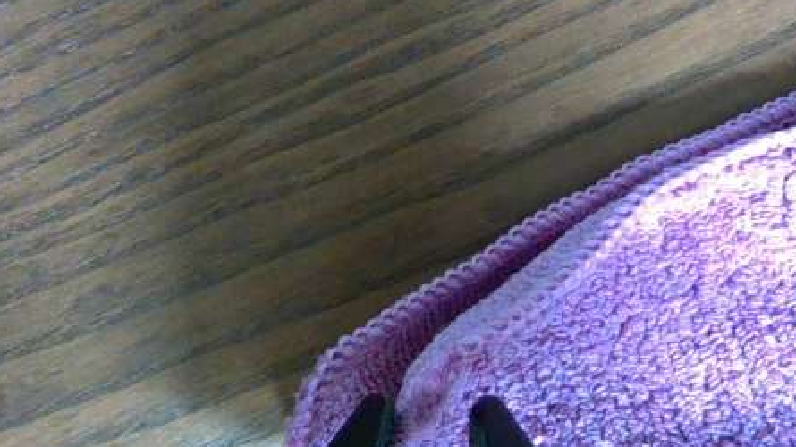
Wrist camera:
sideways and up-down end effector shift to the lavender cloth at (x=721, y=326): Right: 0.056 m, up: 0.006 m
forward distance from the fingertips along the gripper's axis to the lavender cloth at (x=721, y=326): 0.018 m
